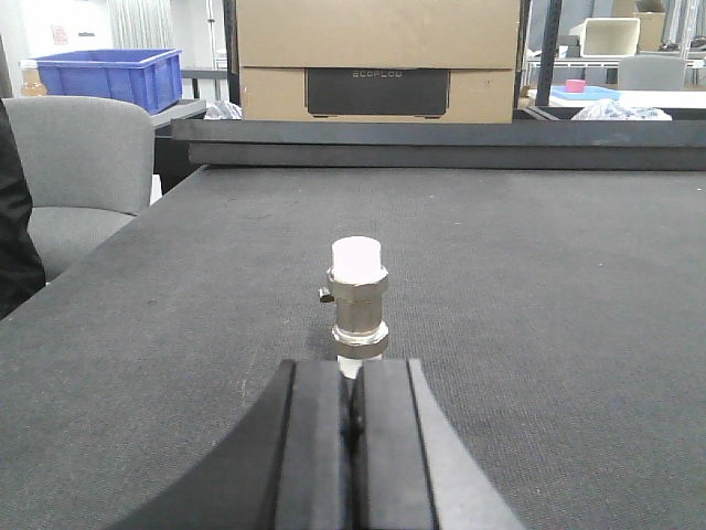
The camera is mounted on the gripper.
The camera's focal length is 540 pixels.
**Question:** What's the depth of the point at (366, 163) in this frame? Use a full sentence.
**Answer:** The point at (366, 163) lies at roughly 90.5 centimeters from the camera.

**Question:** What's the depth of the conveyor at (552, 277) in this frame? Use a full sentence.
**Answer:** The conveyor at (552, 277) lies at roughly 51.8 centimeters from the camera.

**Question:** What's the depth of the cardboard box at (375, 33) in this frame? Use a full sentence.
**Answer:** The cardboard box at (375, 33) lies at roughly 85.7 centimeters from the camera.

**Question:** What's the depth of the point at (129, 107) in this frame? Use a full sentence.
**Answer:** The point at (129, 107) lies at roughly 110.0 centimeters from the camera.

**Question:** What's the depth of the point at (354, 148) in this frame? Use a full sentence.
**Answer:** The point at (354, 148) lies at roughly 89.5 centimeters from the camera.

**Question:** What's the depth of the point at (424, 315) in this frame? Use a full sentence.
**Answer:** The point at (424, 315) lies at roughly 45.1 centimeters from the camera.

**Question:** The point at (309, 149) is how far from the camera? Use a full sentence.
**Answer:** From where the picture was taken, the point at (309, 149) is about 89.9 centimeters away.

